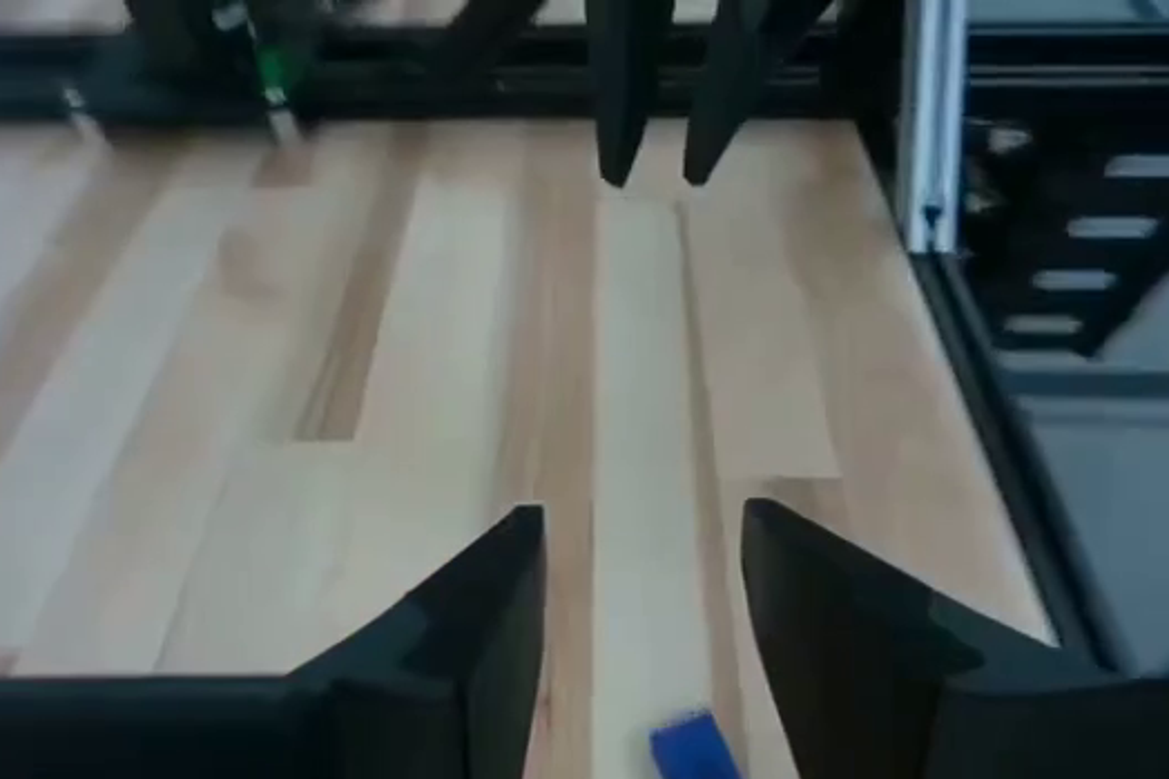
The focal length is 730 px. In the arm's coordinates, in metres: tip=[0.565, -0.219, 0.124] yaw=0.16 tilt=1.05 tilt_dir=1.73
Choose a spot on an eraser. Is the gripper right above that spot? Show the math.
Eraser: at (692, 762)
Where the gripper would land: (611, 757)
Error right in the picture ≈ 0.022 m
Error up in the picture ≈ -0.003 m
Picture right, in the arm's axes = (cos(yaw), sin(yaw)) = (cos(0.16), sin(0.16)) = (0.987, 0.159)
Picture up, in the arm's axes = (-sin(yaw), cos(yaw)) = (-0.159, 0.987)
Move = error right · picture right + error up · picture up = 0.022 · (0.987, 0.159) + (-0.003) · (-0.159, 0.987) = (0.022, 0.001) m
New position = tip + move = (0.565, -0.219) + (0.022, 0.001) = (0.587, -0.218) m
Length of the move = √(0.022² + 0.001²) = 0.022 m
Lined up (within 0.02 m)? 0.022 ≥ 0.02, so no
